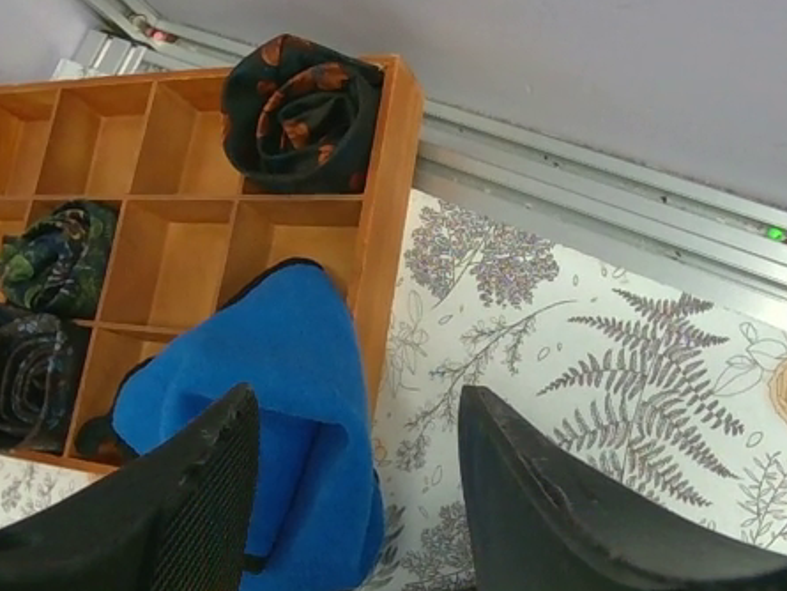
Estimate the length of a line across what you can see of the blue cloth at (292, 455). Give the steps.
True size ≈ 14.1 cm
Edge pixels: (200, 324), (371, 567)
Apparent size = √((371 - 200)² + (567 - 324)²) = 297 px
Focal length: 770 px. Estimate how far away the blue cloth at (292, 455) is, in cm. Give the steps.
Depth = focal length · true size / apparent size = 770 · 14.1 / 297 = 36.6 cm
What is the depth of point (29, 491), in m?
0.522
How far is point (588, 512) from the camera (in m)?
0.085
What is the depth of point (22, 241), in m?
0.488
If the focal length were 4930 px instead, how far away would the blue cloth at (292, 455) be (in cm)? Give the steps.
Depth = focal length · true size / apparent size = 4930 · 14.1 / 297 = 234.1 cm
